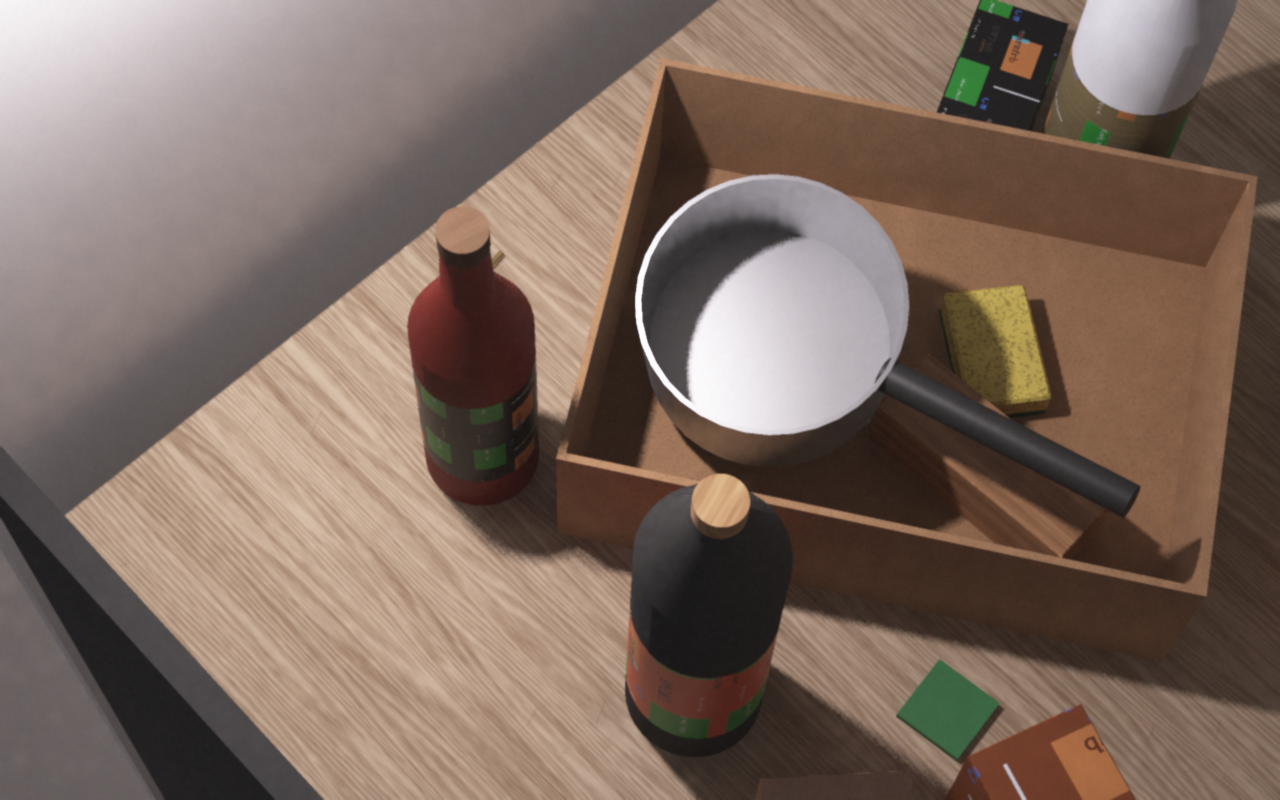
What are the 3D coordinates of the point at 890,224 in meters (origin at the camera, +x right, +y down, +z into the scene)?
(0.176, -0.123, 1.630)

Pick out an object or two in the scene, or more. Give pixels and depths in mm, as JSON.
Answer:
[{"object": "pot", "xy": [804, 335], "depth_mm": 1533}, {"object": "bottle", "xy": [704, 615], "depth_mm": 1247}]

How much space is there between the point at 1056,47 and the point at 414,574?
575mm

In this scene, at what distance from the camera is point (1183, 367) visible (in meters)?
1.587

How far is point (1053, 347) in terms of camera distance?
1591mm

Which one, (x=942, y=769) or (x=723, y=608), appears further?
(x=942, y=769)

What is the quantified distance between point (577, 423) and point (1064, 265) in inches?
15.33

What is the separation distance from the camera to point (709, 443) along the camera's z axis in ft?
4.900

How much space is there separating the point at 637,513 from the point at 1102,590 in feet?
0.958

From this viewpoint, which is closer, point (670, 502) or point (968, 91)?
point (670, 502)

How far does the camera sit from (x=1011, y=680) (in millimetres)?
1490

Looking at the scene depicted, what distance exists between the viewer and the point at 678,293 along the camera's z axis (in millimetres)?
1543

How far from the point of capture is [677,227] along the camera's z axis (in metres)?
1.477

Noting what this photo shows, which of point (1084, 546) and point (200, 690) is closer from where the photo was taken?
point (200, 690)

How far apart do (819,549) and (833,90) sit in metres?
0.390

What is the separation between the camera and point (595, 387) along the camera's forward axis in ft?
5.001

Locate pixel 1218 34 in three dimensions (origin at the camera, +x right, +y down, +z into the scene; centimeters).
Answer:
(35.7, -22.6, 143.2)

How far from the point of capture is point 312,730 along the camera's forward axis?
1465 mm
